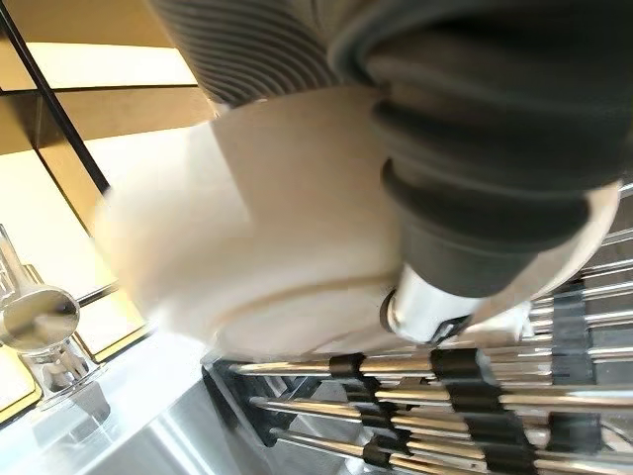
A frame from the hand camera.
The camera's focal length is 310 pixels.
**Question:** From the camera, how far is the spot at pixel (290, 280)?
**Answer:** Around 9.0cm.

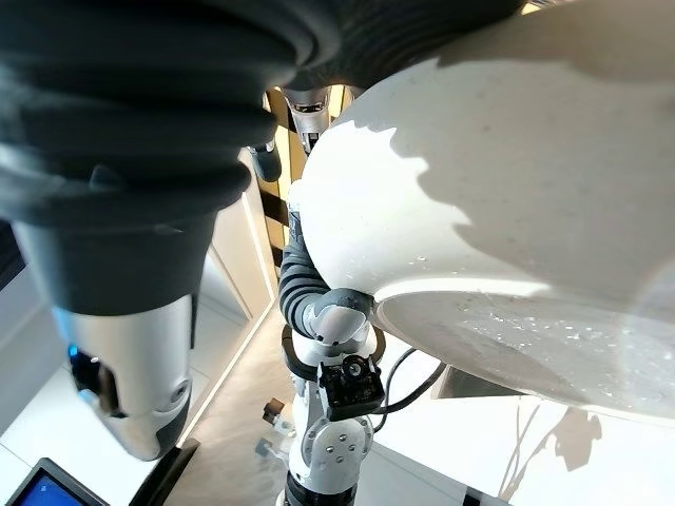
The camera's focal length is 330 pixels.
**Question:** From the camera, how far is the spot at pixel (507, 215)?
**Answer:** Around 7.7cm.

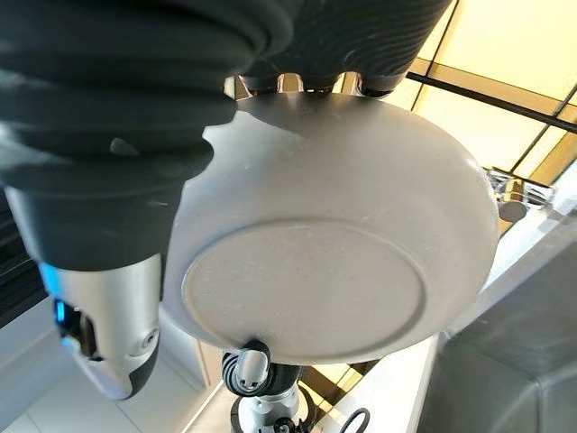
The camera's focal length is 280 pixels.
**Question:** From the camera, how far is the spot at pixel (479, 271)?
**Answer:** Around 13.8cm.

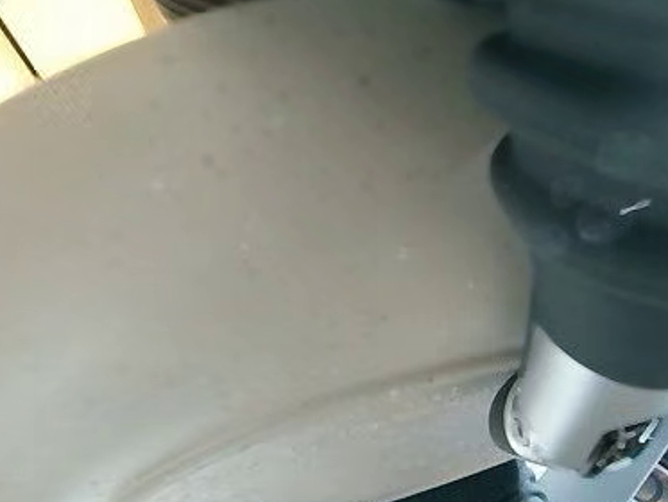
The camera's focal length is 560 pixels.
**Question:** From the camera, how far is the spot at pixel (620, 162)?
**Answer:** Around 7.6cm.

